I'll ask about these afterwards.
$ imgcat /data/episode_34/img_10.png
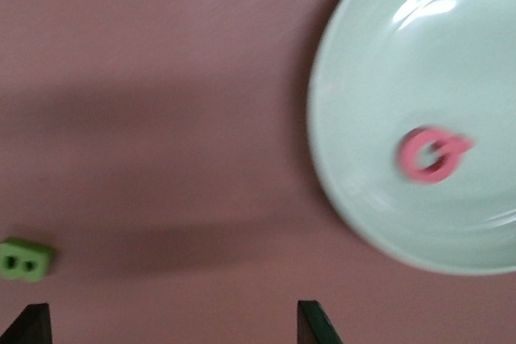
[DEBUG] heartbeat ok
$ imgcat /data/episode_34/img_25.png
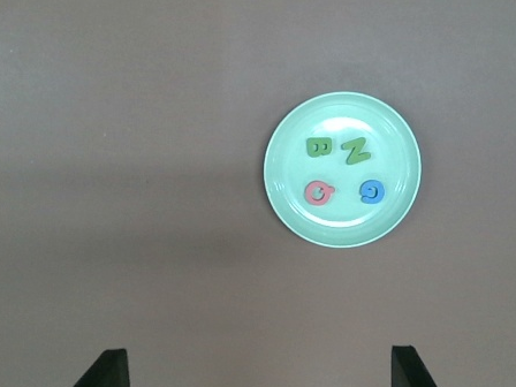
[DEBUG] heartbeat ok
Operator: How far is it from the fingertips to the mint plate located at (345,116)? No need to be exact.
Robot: Looks like 17 inches.
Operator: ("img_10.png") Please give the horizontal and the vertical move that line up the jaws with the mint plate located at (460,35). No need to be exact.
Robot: Shift it 6 inches to the right and 5 inches up.
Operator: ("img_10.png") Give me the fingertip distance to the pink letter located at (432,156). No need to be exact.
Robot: Around 7 inches to the pink letter located at (432,156).
